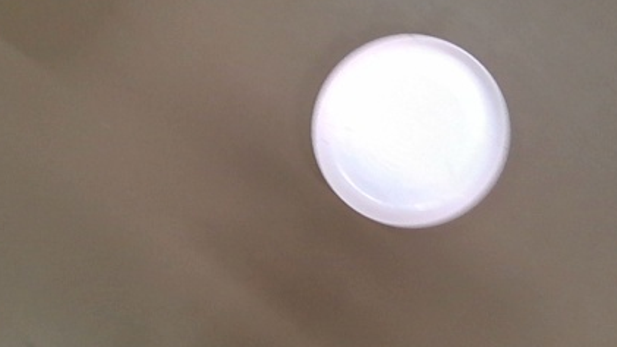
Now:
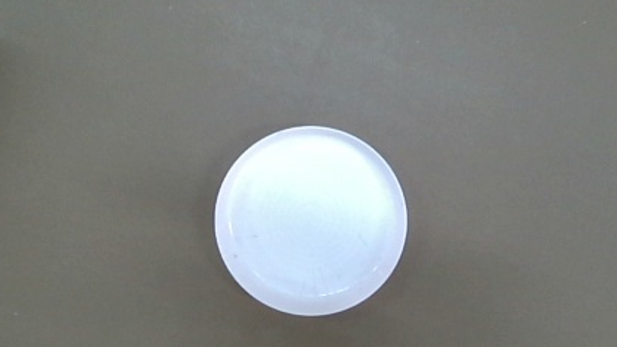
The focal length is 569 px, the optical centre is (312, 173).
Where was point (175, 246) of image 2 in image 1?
[271, 111]
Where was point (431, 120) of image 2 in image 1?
[560, 76]
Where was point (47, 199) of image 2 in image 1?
[169, 27]
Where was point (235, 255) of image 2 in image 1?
[324, 140]
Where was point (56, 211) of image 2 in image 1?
[173, 41]
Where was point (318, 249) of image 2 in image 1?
[404, 161]
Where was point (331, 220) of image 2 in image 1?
[427, 138]
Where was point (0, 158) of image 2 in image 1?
out of view
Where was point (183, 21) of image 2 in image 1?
out of view
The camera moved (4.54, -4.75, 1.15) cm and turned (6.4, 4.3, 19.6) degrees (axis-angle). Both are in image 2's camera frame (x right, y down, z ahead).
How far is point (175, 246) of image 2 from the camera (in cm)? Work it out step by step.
In image 1: (271, 111)
Lens distortion: small
Corrected for the turn = (271, 111) rotated by (-6.4, -4.3, -19.6) degrees = (221, 198)
Parallax in y = 198 − 246 = -48 px
Pixels from centre = 198 − 173 = 25 px
Depth = (focal length × move down − pixels from centre × move ahead) ÷ parallax = (569 × (-4.75) − 25 × 1.15) ÷ (-48) = (-2702.75 − 28.75) ÷ (-48) = -2731.5 ÷ (-48) = 56.9 cm
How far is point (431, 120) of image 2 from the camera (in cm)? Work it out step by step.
In image 1: (560, 76)
Lens distortion: small
Corrected for the turn = (560, 76) rotated by (-6.4, -4.3, -19.6) degrees = (473, 74)
Parallax in y = 74 − 120 = -46 px
Pixels from centre = 74 − 173 = -99 px
Depth = (focal length × move down − pixels from centre × move ahead) ÷ parallax = (569 × (-4.75) − (-99) × 1.15) ÷ (-46) = (-2702.75 − (-113.85)) ÷ (-46) = -2588.9 ÷ (-46) = 56.3 cm
